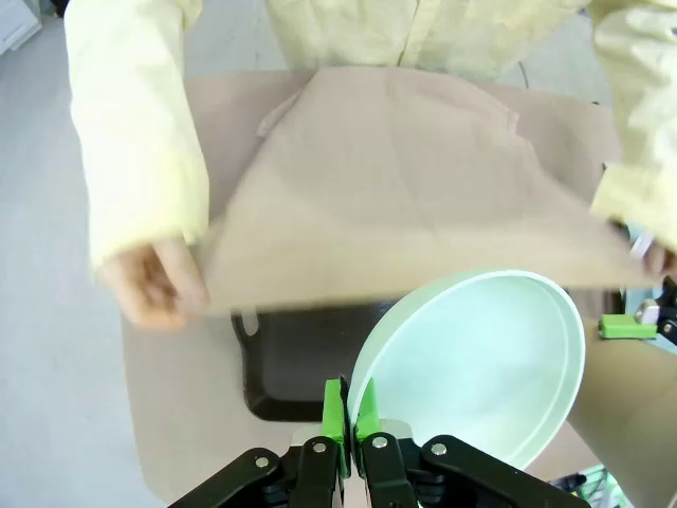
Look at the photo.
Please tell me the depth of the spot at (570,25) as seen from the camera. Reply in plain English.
It's about 146.3 centimetres away.

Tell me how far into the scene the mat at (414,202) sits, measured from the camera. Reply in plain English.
That's 44.7 centimetres.

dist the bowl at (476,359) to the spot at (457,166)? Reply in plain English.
35.1 centimetres or so.

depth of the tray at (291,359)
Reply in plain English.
Maybe 44.8 centimetres.

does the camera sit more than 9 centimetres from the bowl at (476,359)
Yes.

